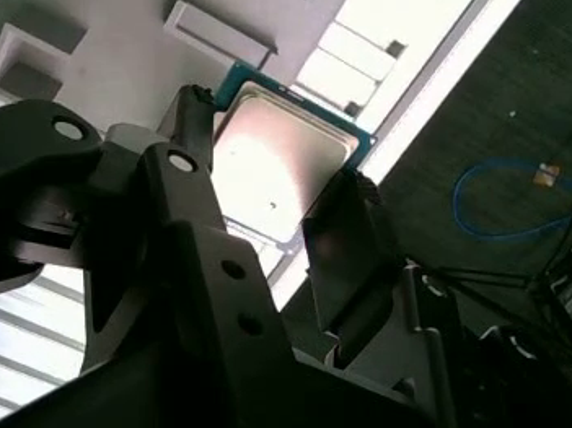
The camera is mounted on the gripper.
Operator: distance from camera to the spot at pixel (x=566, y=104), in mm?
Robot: 1319 mm
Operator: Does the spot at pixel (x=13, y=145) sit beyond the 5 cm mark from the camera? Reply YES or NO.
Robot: YES
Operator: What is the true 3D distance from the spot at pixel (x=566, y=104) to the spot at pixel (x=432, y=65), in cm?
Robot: 107.7 cm
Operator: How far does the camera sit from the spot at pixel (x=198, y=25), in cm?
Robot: 31.9 cm
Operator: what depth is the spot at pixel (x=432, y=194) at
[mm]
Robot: 1406 mm
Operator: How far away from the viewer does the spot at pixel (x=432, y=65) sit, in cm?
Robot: 35.9 cm
